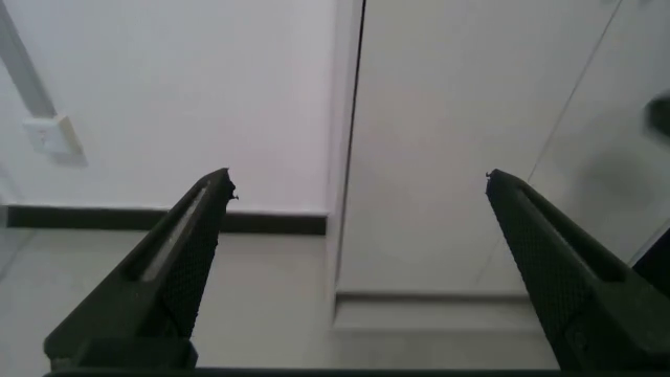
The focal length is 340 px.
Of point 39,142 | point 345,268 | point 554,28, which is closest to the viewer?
point 554,28

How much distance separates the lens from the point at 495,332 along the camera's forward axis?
28.96 inches

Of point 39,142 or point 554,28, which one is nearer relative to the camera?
point 554,28

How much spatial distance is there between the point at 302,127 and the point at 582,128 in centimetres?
49.1

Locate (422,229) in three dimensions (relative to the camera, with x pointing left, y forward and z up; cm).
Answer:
(-14.4, 53.2, -5.9)

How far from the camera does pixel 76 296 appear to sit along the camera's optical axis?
73.2 cm

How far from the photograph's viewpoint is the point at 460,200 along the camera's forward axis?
499 mm

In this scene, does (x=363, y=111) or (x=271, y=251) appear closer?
(x=363, y=111)

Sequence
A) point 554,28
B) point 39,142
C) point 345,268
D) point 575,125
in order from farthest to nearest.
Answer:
point 39,142 → point 345,268 → point 575,125 → point 554,28

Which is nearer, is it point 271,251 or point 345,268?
point 345,268

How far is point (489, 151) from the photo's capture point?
0.451 meters

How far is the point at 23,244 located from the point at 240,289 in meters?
0.549

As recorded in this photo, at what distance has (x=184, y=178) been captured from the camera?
2.609 feet

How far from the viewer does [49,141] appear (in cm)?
70.6

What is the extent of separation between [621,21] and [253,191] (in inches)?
27.63

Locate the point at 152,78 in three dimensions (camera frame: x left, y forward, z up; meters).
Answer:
(0.347, 0.667, 0.224)

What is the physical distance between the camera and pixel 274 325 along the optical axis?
71.2cm

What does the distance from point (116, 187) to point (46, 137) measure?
0.546 feet

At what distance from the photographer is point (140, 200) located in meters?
0.825

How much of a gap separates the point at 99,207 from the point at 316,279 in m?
0.555

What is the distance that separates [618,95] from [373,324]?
55.3 centimetres

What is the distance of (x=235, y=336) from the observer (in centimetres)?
69.0

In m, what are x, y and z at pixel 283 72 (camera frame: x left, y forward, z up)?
(0.091, 0.665, 0.233)
